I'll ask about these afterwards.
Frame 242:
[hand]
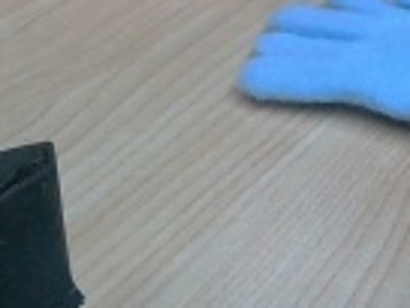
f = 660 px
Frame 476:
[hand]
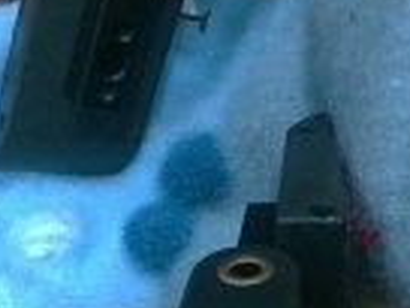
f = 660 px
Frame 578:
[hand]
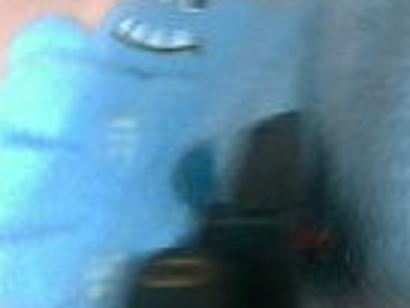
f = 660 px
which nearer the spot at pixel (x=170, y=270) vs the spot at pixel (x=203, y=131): spot at pixel (x=170, y=270)
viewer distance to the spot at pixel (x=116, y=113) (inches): 5.3
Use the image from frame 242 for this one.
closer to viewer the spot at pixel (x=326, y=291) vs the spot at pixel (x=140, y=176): spot at pixel (x=326, y=291)
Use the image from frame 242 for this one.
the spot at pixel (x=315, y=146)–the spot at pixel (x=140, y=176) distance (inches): 2.0
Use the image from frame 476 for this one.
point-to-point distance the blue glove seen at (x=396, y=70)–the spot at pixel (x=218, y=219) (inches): 1.5
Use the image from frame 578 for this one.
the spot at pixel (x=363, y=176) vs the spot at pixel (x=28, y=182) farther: spot at pixel (x=28, y=182)
